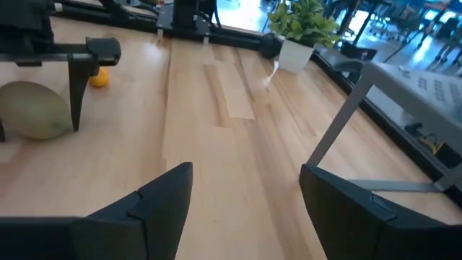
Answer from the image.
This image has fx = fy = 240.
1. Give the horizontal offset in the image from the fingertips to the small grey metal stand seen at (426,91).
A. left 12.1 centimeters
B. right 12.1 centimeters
B. right 12.1 centimeters
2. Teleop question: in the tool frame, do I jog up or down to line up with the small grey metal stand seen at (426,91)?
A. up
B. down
A. up
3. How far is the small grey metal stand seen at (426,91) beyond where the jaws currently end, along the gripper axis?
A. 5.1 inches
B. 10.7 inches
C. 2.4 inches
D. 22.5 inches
C. 2.4 inches
